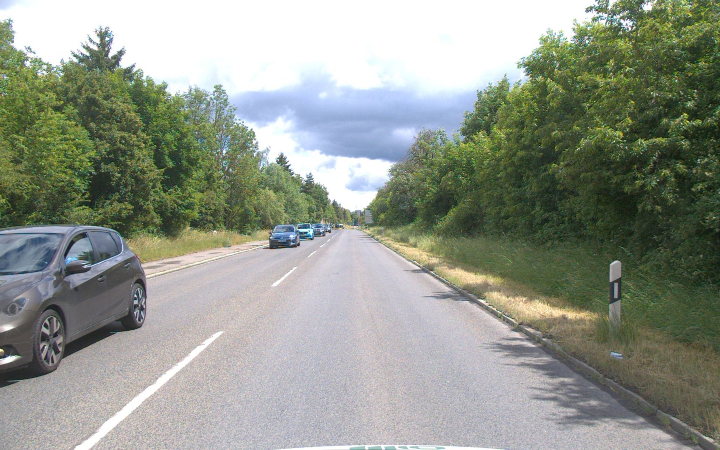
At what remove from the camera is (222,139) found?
56632mm

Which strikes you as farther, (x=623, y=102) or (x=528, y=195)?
(x=528, y=195)

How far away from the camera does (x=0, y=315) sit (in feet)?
20.5

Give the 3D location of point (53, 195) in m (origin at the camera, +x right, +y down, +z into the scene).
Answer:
(-13.68, -1.08, 26.53)

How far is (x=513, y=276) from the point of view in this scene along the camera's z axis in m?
17.0

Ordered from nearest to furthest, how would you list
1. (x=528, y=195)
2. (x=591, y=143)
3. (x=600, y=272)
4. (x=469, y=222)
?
(x=591, y=143), (x=600, y=272), (x=528, y=195), (x=469, y=222)

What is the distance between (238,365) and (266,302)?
5157 mm

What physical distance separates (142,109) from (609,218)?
103 feet

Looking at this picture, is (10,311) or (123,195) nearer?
(10,311)

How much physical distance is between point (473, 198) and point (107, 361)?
101 ft

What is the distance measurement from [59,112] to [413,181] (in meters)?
35.4

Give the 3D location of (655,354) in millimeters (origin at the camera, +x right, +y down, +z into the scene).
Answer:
(3052, 1332, 6375)

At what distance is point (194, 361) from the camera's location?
22.0ft

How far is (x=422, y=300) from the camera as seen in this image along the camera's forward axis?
12208 millimetres

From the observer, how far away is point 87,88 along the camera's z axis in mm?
31938

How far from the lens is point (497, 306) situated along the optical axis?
10754 mm

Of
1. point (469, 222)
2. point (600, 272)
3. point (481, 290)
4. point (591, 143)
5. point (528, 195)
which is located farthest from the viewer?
point (469, 222)

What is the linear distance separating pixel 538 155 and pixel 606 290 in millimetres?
9117

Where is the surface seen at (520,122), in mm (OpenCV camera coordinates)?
(5670, -3467, 22162)

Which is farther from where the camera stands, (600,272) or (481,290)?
(600,272)

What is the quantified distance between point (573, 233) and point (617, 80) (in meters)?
6.35

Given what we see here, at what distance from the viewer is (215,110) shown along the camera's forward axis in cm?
5749

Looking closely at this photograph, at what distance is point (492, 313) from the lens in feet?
34.6
